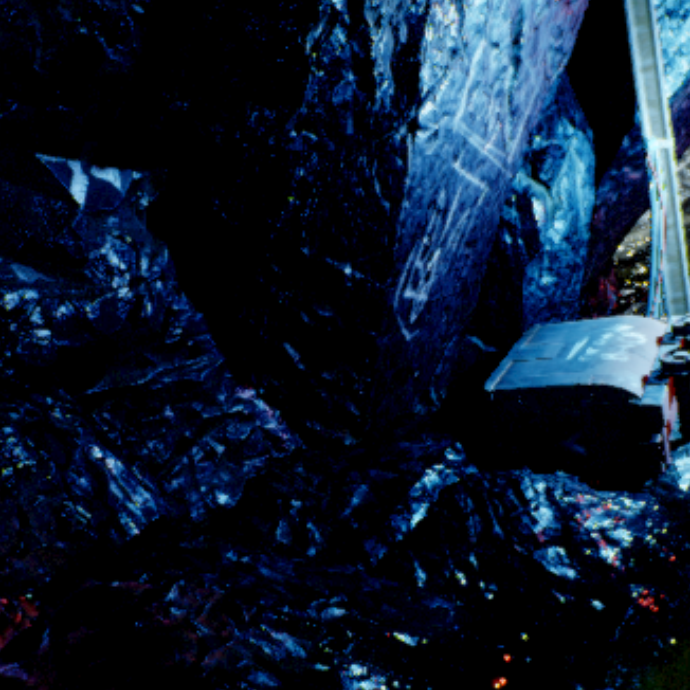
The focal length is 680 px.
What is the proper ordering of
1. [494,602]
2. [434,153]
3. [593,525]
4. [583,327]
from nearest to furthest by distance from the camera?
[494,602]
[593,525]
[434,153]
[583,327]

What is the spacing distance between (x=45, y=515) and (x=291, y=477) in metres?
1.71

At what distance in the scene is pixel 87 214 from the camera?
3203 mm

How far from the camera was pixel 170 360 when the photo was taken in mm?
3775

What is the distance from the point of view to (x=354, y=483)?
164 inches

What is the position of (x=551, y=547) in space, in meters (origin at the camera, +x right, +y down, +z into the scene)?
(1.09, 1.08, 3.48)

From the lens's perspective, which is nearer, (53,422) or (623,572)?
(53,422)

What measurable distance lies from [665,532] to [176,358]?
2854 mm

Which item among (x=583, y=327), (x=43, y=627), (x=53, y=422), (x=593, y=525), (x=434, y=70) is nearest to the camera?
(x=43, y=627)

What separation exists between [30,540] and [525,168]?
4.53m

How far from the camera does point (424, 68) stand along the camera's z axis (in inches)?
147

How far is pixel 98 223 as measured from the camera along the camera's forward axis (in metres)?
3.29

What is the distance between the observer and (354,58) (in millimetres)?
3379

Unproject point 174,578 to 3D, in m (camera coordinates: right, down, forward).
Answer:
(-0.70, 0.97, 2.72)

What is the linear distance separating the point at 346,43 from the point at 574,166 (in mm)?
3099

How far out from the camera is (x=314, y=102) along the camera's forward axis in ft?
11.1

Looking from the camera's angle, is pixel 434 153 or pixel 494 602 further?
pixel 434 153

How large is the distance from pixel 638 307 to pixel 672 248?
3.96 meters

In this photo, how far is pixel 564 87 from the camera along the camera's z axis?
5719mm

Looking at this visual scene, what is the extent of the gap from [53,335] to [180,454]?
1070 millimetres

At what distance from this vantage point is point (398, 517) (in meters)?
3.88

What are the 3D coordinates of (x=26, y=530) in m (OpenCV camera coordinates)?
(-1.25, 0.74, 2.62)

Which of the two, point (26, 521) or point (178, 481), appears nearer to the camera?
point (26, 521)
